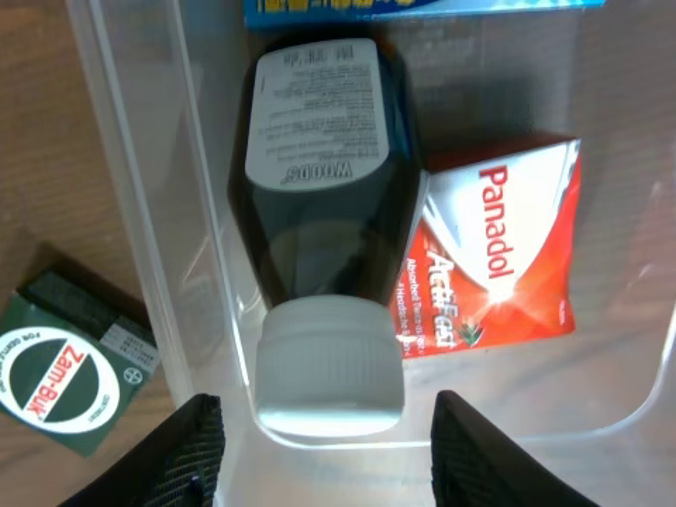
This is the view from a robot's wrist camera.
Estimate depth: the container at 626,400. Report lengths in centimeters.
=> ~21.5 cm
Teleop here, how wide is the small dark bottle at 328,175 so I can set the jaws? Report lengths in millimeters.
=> ~40 mm
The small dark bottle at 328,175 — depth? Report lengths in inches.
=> ~4.1 in
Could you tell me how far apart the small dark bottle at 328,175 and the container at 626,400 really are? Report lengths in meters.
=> ~0.201 m
